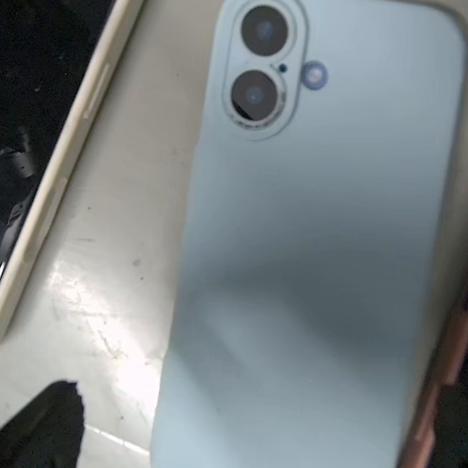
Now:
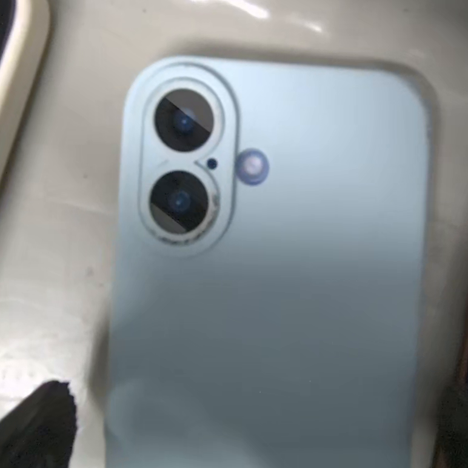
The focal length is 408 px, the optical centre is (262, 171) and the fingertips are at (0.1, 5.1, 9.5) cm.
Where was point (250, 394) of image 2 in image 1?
[295, 258]
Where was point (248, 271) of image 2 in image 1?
[303, 158]
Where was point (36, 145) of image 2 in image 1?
[142, 46]
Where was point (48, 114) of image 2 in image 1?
[154, 22]
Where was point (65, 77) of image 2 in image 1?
out of view
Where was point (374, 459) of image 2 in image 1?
[388, 339]
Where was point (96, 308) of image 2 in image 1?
[176, 182]
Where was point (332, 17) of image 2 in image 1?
out of view
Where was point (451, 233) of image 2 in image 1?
out of view
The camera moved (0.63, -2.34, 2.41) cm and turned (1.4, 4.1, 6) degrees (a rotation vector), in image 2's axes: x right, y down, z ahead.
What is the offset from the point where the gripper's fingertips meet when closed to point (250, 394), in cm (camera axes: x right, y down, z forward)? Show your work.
In image 1: (295, 258)
Lens distortion: small
With the camera's turn undone = (295, 258) rotated by (-1.4, -4.1, -6) degrees = (275, 266)
Shift in y = 266 − 394 = -128 px
Pixels from centre = 266 − 171 = 95 px
Depth = (focal length × move down − pixels from centre × move ahead) / shift = (408 × (-2.34) − 95 × 2.41) / (-128) = (-954.72 − 228.95) / (-128) = -1183.67 / (-128) = 9.2 cm
Right of the camera ≈ -0.3 cm
Down from the camera ≈ 4.7 cm
Offset = (right, down, depth) − fingertips = (-0.3, 4.7, 9.2) − (0.1, 5.1, 9.5) = (-0.4, -0.4, -0.3) cm
Between the fingers? yes
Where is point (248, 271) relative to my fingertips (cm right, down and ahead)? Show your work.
In image 1: (303, 158)
Lens distortion: small
With the camera's turn undone = (303, 158) rotated by (-1.4, -4.1, -6) degrees = (273, 165)
Shift in y = 165 − 271 = -106 px
Pixels from centre = 165 − 171 = -6 px
Depth = (focal length × move down − pixels from centre × move ahead) / shift = (408 × (-2.34) − (-6) × 2.41) / (-106) = (-954.72 − (-14.46)) / (-106) = -940.26 / (-106) = 8.9 cm
Right of the camera ≈ -0.3 cm
Down from the camera ≈ 2.0 cm
Offset = (right, down, depth) − fingertips = (-0.3, 2.0, 8.9) − (0.1, 5.1, 9.5) = (-0.4, -3.1, -0.6) cm
Between the fingers? no
